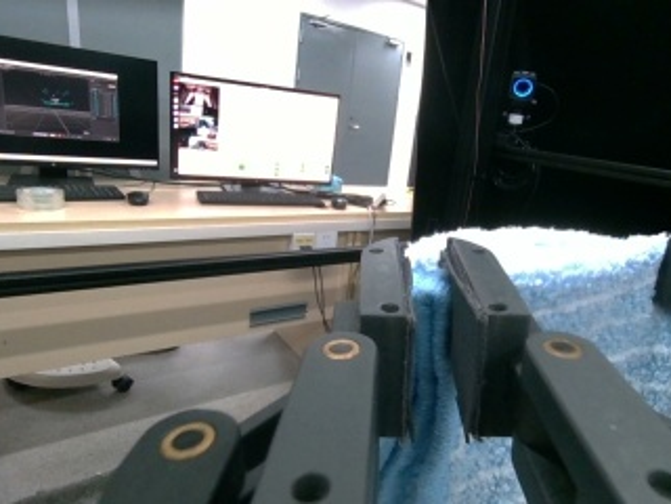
Question: Do you have the office desk in sight? Format: JSON
Answer: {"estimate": true}

Question: Distance of pixel column 112, row 341 from the lens in m? Format: JSON
Answer: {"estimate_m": 1.37}

Question: Could you estimate how far pixel column 122, row 364 is from the camera in m? Format: JSON
Answer: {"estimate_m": 1.91}

